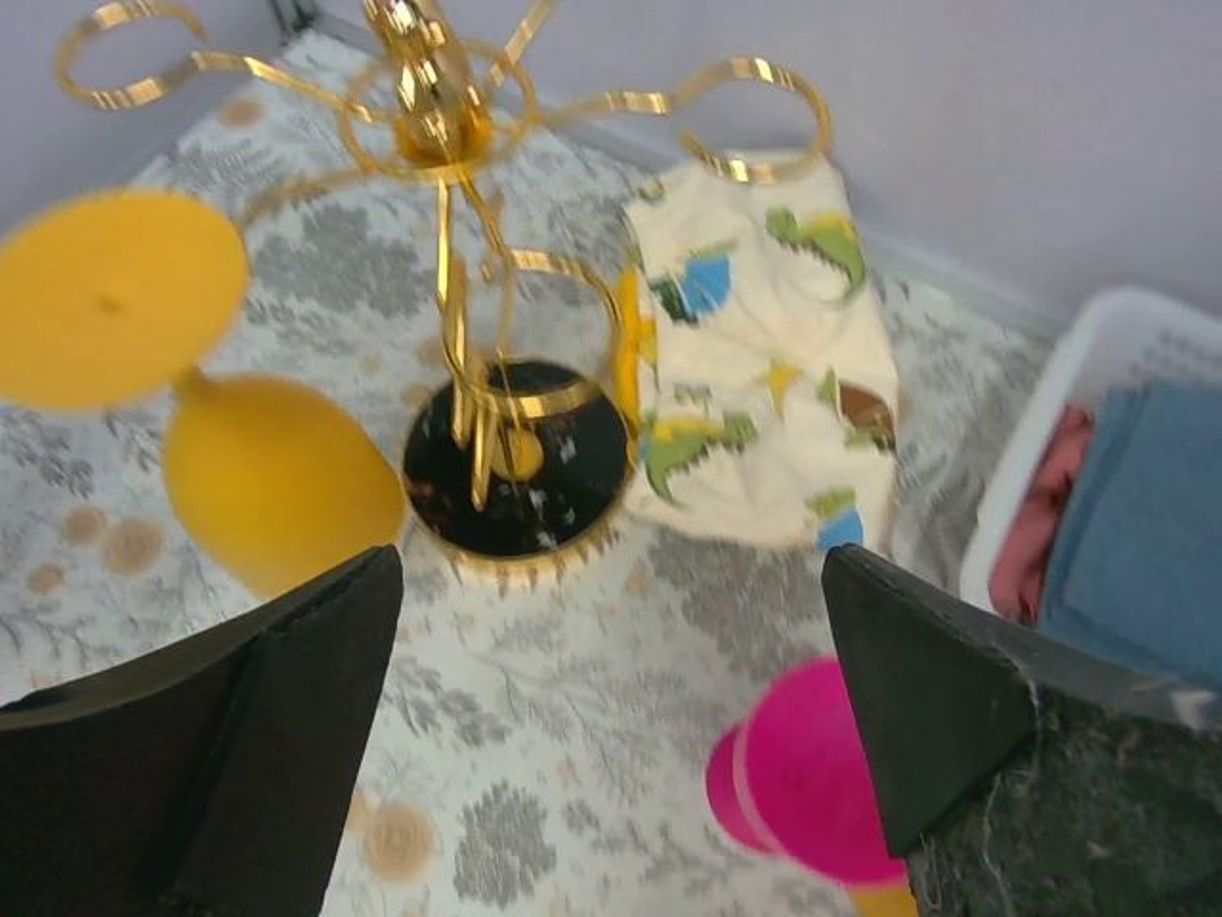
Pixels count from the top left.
How broad is the dinosaur-print cloth, in centimeters? Roughly is fine. Spell it out.
=> seventeen centimetres
